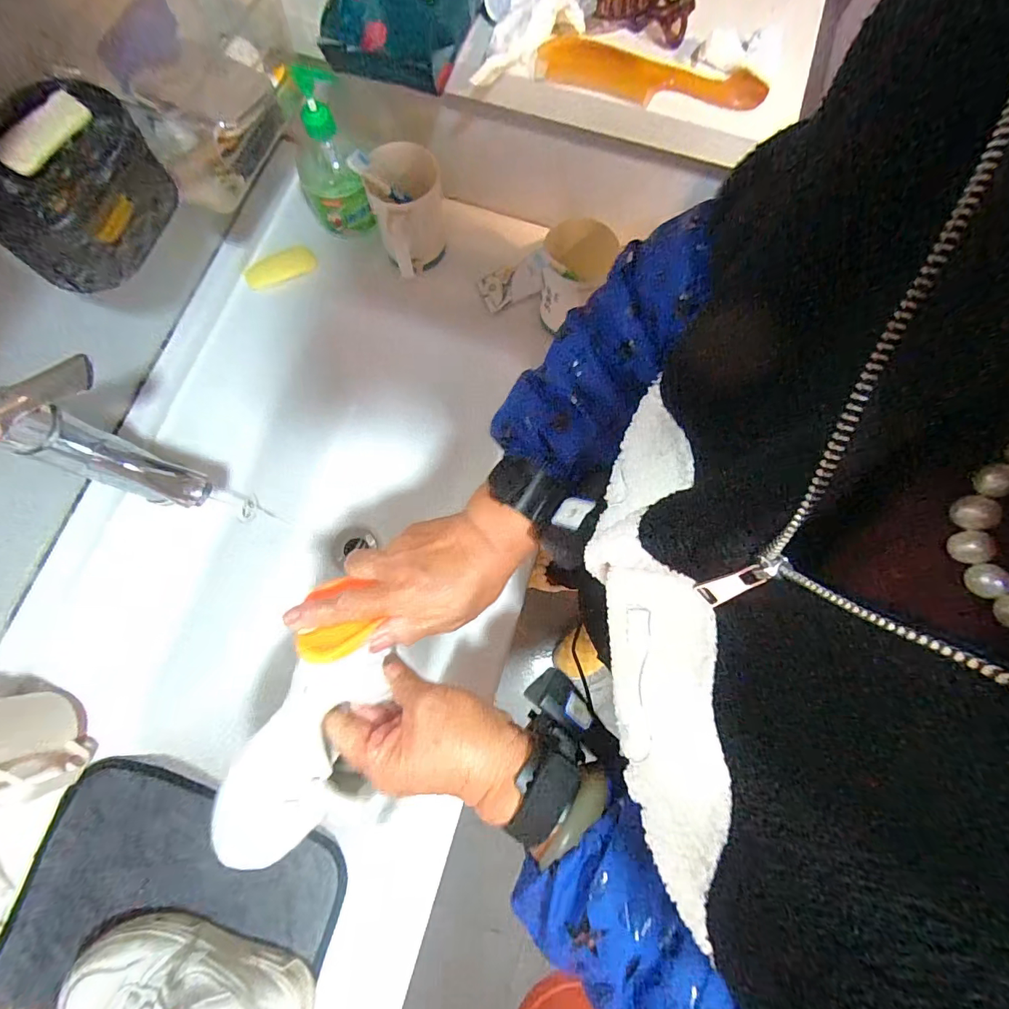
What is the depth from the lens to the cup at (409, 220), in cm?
52.8
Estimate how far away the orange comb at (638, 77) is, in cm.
42.5
